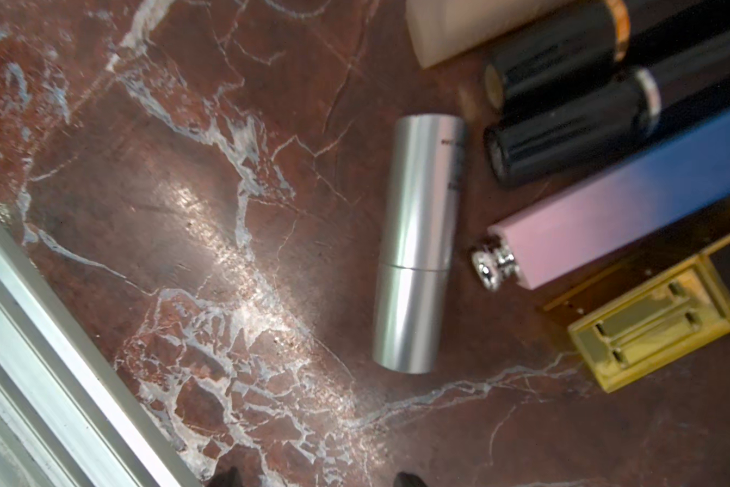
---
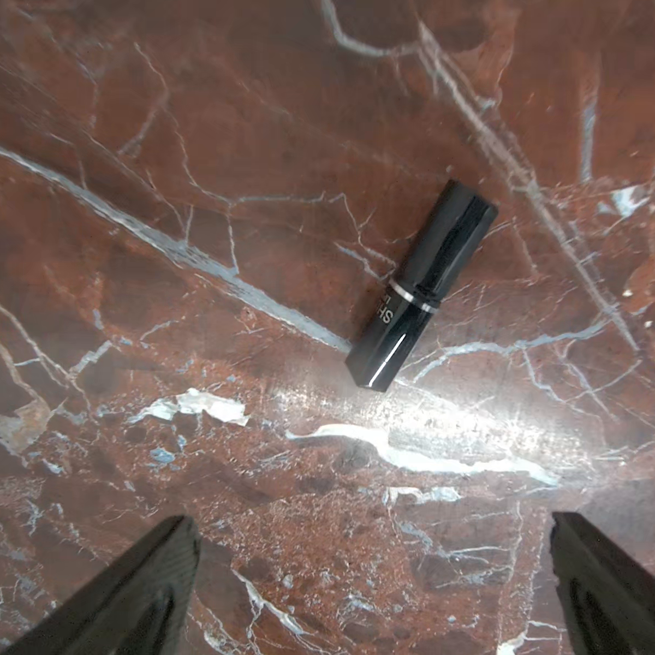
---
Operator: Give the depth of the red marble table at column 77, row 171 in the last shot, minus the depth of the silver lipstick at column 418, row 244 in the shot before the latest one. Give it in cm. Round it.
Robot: 2 cm
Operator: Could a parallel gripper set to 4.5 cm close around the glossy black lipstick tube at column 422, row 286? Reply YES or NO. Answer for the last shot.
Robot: YES
